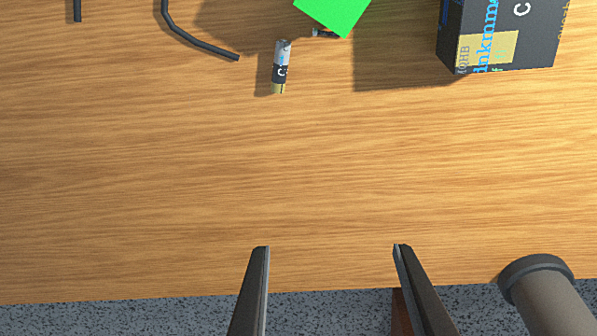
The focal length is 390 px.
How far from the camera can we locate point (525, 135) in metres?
0.418

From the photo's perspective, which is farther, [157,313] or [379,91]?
[157,313]

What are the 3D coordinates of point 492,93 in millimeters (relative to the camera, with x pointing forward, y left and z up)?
(393, -195, 75)

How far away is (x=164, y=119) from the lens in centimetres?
42.0

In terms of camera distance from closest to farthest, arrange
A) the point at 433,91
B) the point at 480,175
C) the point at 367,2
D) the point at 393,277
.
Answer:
the point at 367,2, the point at 433,91, the point at 480,175, the point at 393,277

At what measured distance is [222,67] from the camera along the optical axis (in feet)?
1.268

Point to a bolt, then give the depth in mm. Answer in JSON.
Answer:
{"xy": [325, 33], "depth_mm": 360}

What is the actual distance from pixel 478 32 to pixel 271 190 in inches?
10.68

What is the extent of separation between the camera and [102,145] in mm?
439

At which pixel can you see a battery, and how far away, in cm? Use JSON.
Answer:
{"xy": [280, 65], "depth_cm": 36.9}

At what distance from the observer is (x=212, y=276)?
55.2cm

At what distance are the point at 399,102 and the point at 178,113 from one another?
232 mm

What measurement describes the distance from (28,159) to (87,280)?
0.675 feet

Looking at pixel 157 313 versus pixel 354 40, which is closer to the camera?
pixel 354 40

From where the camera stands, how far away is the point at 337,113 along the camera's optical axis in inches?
16.13

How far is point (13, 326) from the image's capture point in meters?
2.007

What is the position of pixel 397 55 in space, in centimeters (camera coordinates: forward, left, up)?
(37.5, -9.5, 10.8)

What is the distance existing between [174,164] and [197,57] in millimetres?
132

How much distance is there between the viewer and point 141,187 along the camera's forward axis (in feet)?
1.541
